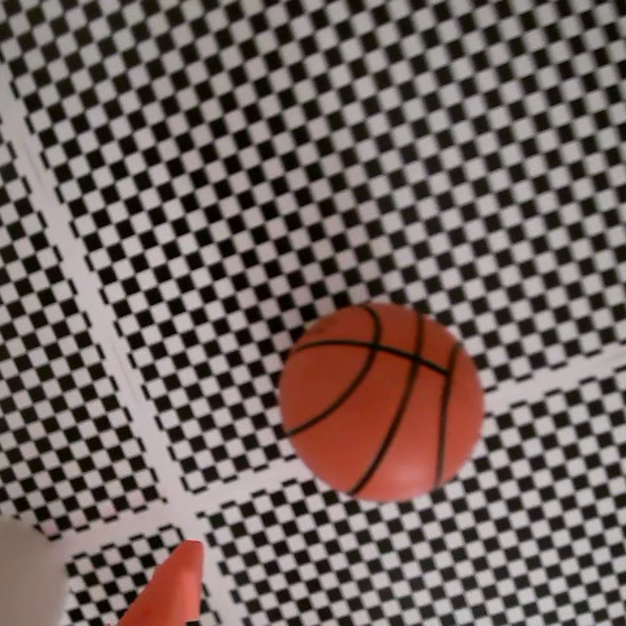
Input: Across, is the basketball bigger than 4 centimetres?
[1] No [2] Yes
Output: [2] Yes
